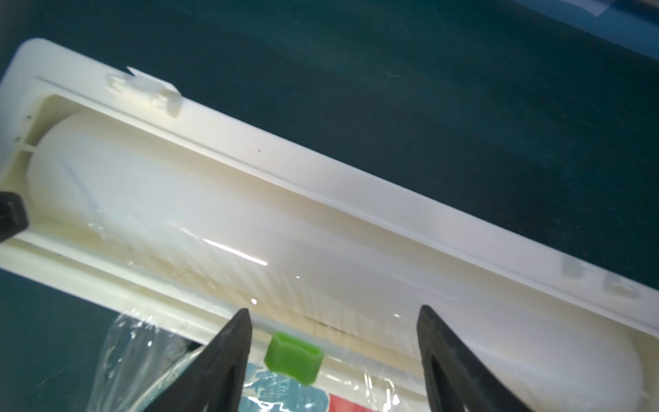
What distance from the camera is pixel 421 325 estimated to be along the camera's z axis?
0.305ft

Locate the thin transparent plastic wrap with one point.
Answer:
[135, 353]

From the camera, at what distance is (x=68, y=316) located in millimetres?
171

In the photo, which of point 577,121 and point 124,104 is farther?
point 577,121

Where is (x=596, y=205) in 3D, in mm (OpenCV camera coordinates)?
(234, 6, 200)

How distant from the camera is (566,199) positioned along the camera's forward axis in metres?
0.199

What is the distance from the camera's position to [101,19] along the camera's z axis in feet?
0.616

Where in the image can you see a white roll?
(178,200)

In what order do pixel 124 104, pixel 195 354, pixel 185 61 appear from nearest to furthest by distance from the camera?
pixel 124 104, pixel 195 354, pixel 185 61

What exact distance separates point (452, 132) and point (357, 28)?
0.117 m

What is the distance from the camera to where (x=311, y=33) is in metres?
0.197

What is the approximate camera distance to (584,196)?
0.656 ft

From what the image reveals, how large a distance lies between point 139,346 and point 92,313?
43mm

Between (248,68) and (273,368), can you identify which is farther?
(248,68)

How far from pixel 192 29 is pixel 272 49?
67mm

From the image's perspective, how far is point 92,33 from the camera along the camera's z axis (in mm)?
186

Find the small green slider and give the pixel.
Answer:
[294, 359]

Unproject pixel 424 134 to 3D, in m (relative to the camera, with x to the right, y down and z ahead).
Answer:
(0.082, -0.050, 0.196)

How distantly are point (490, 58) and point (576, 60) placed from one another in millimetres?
83

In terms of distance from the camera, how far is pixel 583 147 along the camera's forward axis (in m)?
0.204
